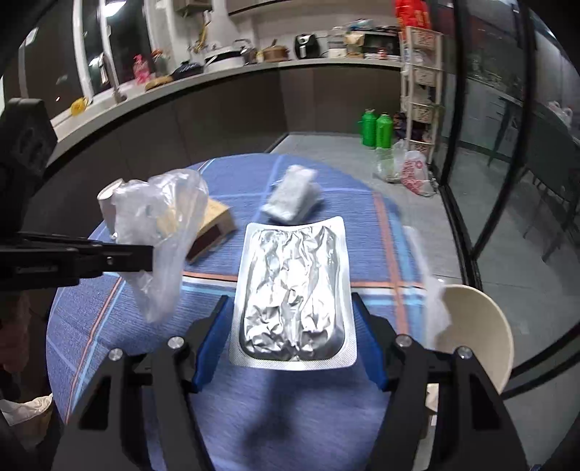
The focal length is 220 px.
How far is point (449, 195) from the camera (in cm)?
113.9
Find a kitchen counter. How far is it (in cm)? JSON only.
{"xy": [218, 75], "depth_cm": 99.4}
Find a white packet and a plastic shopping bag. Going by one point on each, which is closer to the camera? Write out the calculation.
White packet: at (294, 197), depth ~ 23.5 cm
Plastic shopping bag: at (413, 170), depth ~ 120.6 cm
Depths: 23.5 < 120.6
Answer: white packet
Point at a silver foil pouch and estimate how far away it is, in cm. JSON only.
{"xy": [294, 294], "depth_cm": 12.6}
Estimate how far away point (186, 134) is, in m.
0.94
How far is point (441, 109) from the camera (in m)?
1.08
